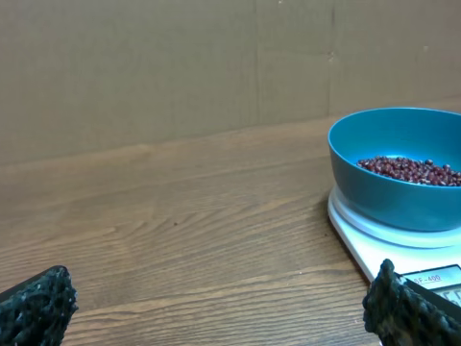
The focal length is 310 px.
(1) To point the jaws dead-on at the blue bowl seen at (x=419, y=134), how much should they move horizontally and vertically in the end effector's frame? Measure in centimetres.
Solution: 22 cm to the right / 4 cm down
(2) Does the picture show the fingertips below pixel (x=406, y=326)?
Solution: no
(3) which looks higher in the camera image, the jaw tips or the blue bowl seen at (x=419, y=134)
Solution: the blue bowl seen at (x=419, y=134)
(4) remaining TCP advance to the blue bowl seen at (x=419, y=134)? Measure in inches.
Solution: 11 in
